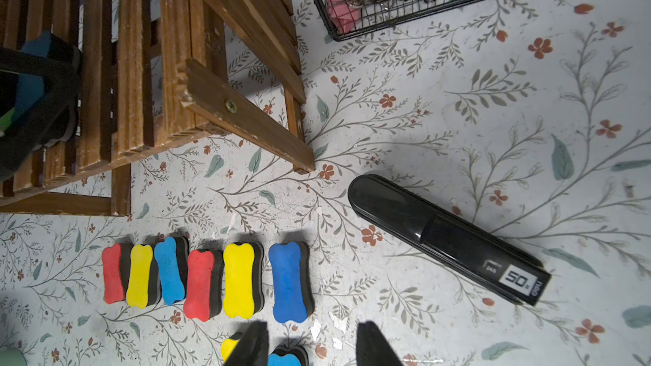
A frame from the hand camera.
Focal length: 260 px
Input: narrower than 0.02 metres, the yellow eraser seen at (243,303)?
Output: No.
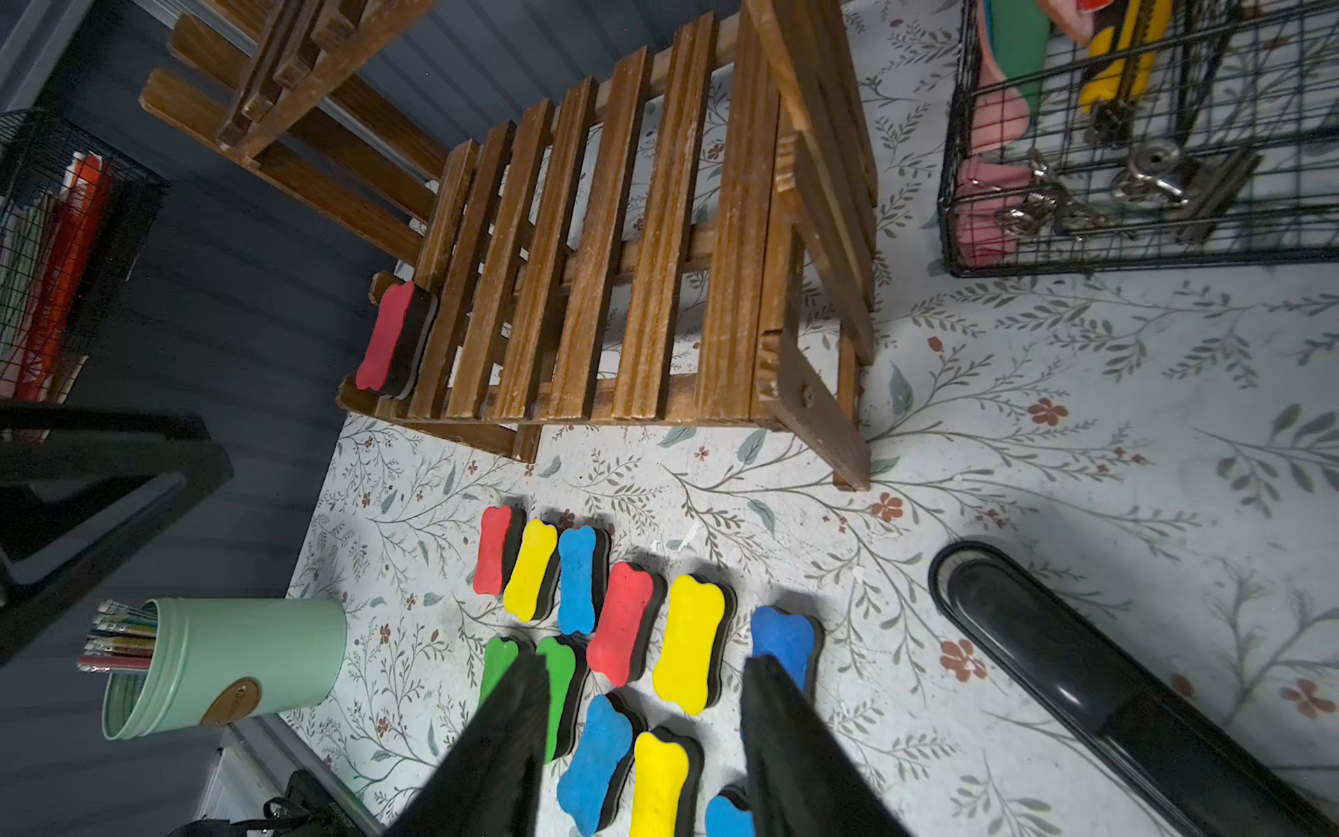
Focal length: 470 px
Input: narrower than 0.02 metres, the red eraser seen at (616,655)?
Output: No.
